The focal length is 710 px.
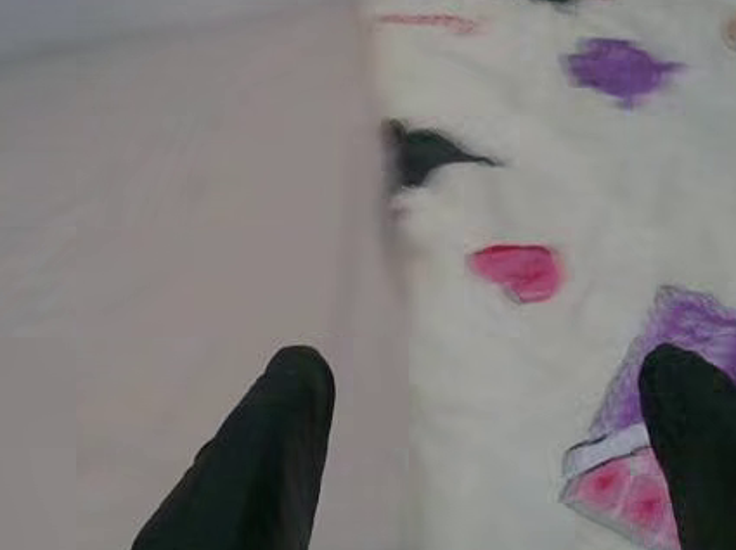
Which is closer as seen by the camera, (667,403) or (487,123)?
(667,403)

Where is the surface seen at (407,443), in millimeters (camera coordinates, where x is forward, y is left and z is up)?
(510, -30, -124)

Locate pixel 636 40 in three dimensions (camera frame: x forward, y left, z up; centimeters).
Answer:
(73.9, -28.5, 24.9)

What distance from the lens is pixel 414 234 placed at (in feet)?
1.939

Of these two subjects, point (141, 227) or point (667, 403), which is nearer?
point (667, 403)

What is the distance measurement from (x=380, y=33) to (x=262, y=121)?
175mm

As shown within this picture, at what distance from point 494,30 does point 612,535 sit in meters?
0.589

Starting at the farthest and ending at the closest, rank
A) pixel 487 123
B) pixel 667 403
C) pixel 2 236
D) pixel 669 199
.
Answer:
pixel 2 236
pixel 487 123
pixel 669 199
pixel 667 403

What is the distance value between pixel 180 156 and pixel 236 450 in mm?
815

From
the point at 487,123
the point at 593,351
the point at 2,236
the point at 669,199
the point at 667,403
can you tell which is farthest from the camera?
the point at 2,236

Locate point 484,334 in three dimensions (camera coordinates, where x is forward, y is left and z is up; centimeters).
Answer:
(49.8, -8.3, -4.3)

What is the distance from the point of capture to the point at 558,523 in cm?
41.1

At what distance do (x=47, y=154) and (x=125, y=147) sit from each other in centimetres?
10.4

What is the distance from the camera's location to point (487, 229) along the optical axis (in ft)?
1.871

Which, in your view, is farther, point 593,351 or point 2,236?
point 2,236

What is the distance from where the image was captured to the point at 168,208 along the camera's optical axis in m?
0.801

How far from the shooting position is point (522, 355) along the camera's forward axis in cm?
48.0

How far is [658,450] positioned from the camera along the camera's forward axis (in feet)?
0.326

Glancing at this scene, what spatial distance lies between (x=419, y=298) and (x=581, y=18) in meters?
0.455

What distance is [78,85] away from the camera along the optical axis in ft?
3.273

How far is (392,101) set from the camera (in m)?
0.743

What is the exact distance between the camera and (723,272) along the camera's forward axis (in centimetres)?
50.4

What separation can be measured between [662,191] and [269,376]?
0.553m
